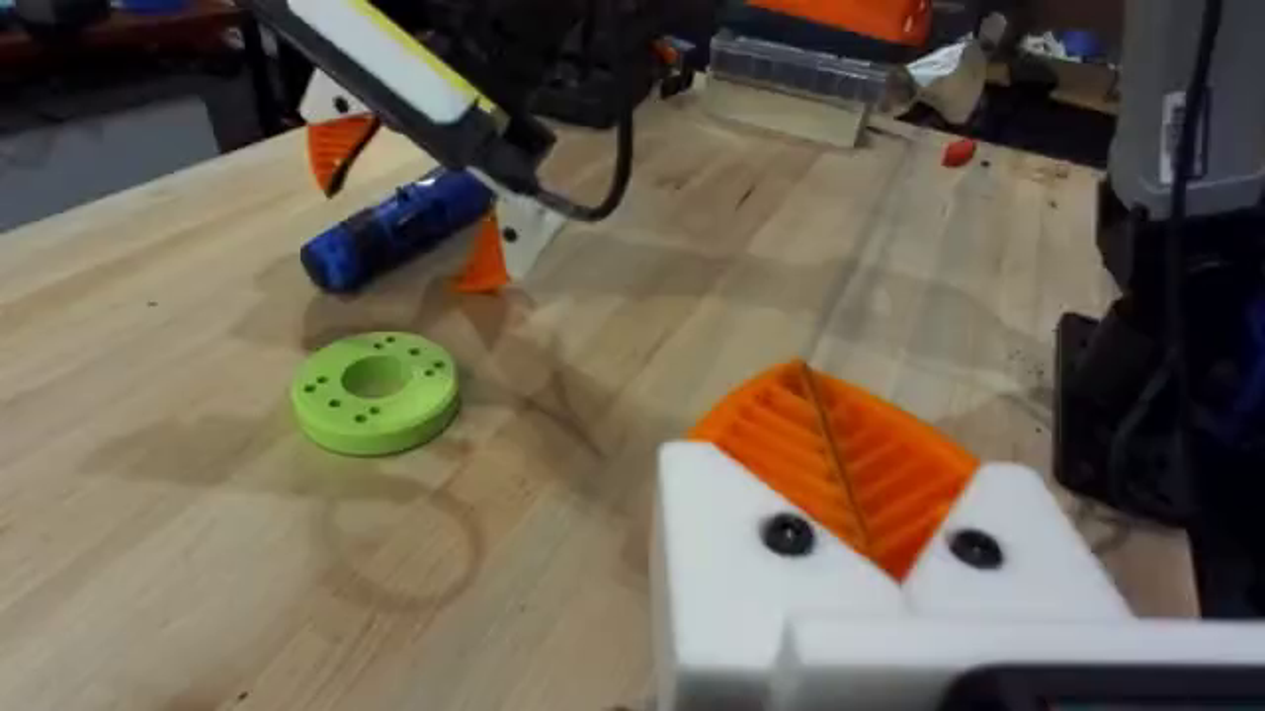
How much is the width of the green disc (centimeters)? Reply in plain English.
The physical width of the green disc comes out to 8.3cm.
